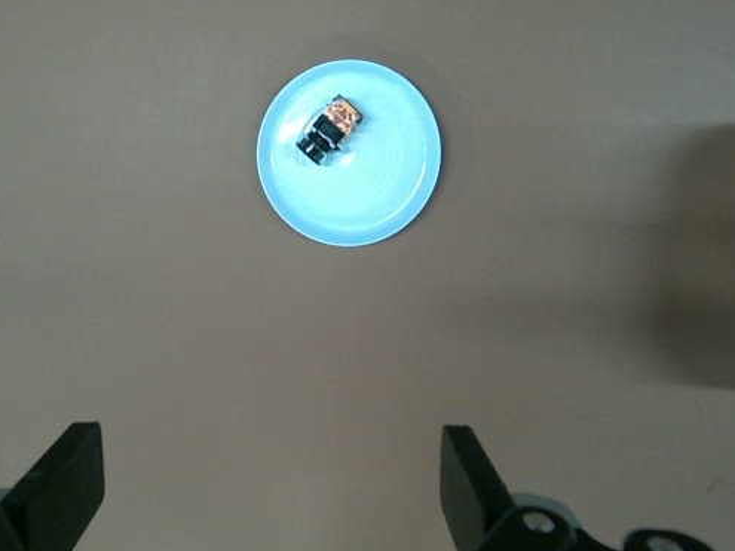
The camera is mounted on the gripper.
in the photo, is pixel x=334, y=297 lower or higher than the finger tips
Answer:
higher
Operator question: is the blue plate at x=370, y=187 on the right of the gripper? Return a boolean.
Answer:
true
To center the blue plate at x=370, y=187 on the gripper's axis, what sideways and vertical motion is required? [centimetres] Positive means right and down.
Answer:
[7.4, -7.7]
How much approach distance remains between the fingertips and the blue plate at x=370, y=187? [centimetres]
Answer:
43.6
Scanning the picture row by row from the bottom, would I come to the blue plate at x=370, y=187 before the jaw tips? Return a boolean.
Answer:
false
